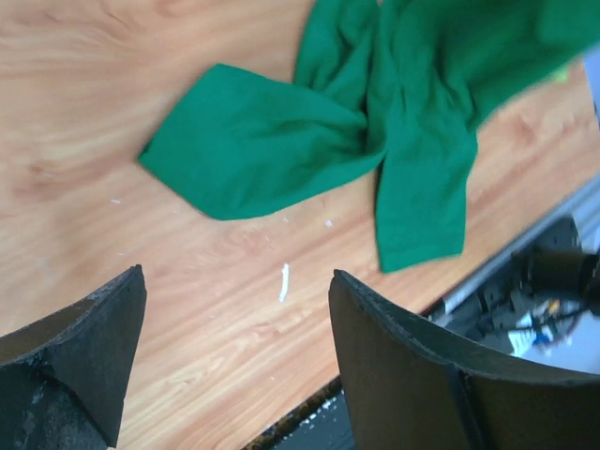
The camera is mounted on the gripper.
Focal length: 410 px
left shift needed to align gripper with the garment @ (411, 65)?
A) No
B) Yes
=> A)
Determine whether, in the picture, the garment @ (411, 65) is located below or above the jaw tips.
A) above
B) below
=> A)
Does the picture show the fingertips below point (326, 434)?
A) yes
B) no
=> B)
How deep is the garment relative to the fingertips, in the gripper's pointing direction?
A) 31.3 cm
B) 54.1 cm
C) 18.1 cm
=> A)
